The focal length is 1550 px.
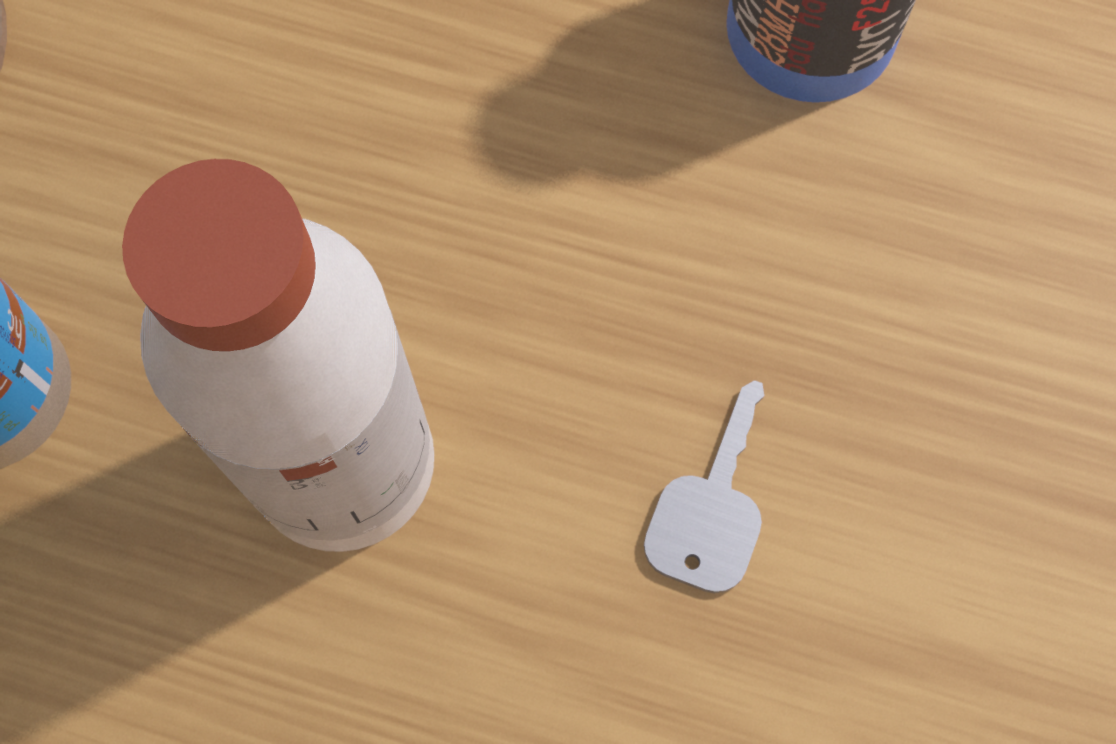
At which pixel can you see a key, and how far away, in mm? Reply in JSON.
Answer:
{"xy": [709, 515], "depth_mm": 390}

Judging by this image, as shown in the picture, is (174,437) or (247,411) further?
(174,437)

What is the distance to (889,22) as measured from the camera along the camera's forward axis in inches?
15.52

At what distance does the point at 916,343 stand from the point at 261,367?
0.651ft

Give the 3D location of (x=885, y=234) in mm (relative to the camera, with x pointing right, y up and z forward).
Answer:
(88, 37, 416)

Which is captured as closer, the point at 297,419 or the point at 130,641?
the point at 297,419

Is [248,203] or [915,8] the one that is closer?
[248,203]

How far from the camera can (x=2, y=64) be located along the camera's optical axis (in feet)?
1.42

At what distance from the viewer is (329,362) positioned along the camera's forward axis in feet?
0.93

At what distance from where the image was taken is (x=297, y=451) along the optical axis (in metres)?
0.30

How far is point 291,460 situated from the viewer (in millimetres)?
302

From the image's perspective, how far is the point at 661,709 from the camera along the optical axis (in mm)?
380

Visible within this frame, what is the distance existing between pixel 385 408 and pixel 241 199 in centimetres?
6.9

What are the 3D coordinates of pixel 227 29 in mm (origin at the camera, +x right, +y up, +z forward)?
(-93, 97, 436)

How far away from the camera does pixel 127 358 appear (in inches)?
16.05

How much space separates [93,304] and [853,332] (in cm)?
20.2

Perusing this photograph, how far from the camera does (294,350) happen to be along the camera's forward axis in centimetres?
27.4

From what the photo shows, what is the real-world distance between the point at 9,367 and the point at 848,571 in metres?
0.21
